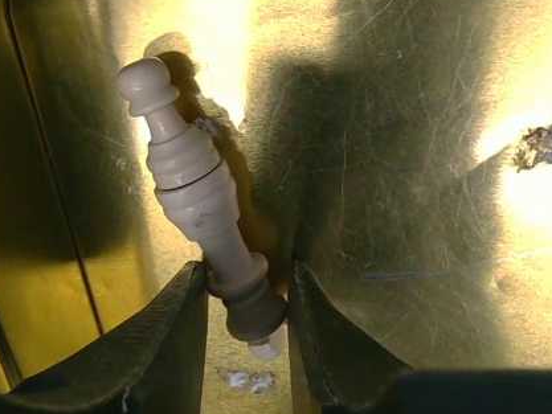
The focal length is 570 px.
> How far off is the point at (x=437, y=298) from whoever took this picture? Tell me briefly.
Roughly 14.9 centimetres.
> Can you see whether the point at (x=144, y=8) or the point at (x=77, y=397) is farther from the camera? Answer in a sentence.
I'd go with the point at (x=144, y=8).
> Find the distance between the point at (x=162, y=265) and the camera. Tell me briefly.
Looks like 15.9 centimetres.
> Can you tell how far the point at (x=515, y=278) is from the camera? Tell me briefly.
Maybe 14.2 centimetres.
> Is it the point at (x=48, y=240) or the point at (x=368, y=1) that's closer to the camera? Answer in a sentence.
That's the point at (x=368, y=1).
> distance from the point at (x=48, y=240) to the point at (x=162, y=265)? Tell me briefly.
Best guess: 3.1 centimetres.
